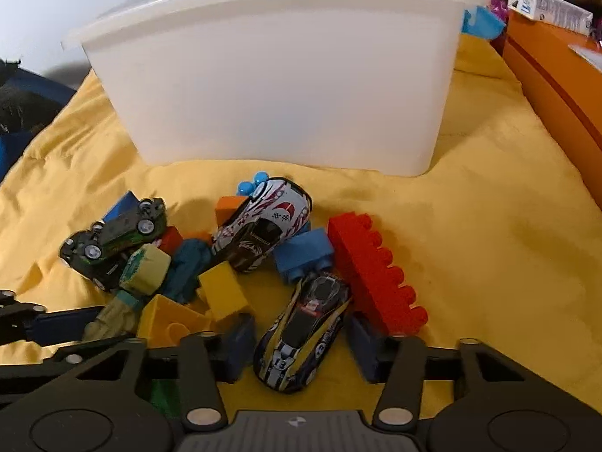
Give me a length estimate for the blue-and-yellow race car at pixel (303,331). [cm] 6.2
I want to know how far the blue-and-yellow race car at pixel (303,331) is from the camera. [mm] 144
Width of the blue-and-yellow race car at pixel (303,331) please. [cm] 2.7
